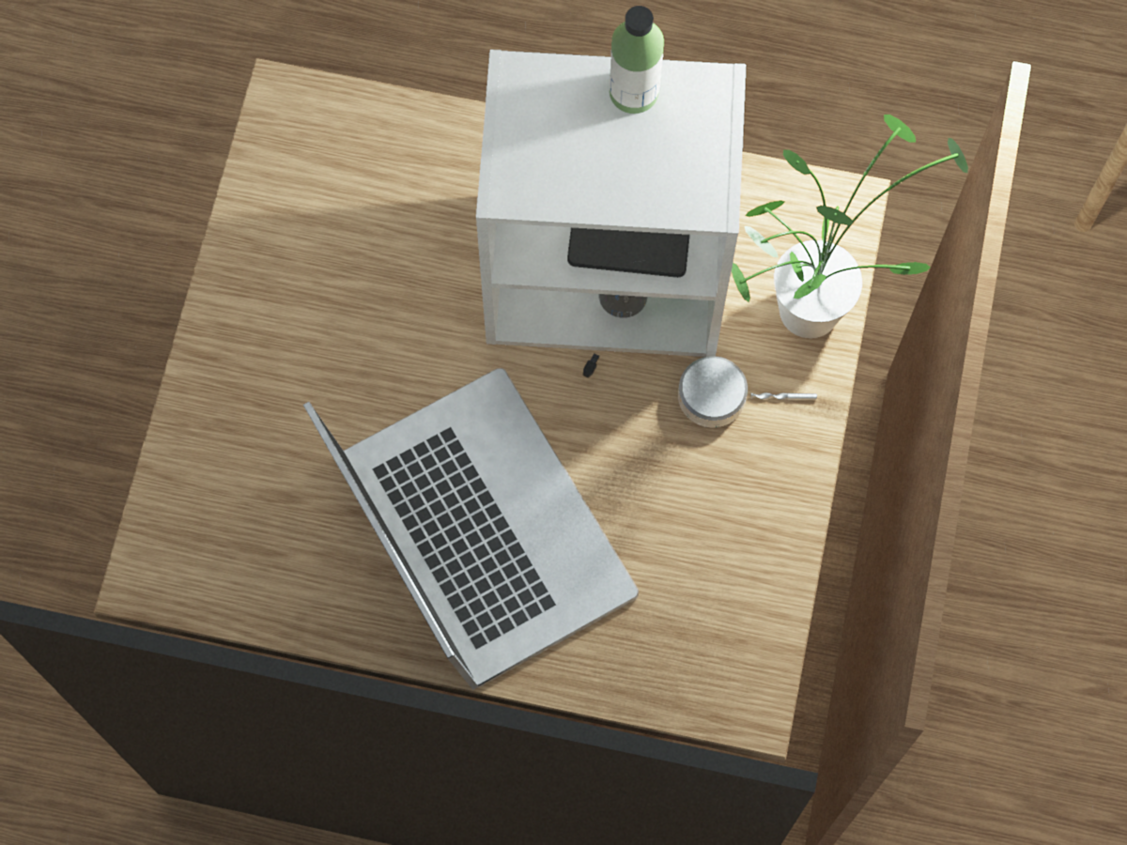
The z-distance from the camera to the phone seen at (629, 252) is 2.60 metres.
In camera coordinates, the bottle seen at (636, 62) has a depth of 2.35 metres.
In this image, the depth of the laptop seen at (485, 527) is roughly 2.69 metres.
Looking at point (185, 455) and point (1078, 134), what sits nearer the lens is point (185, 455).
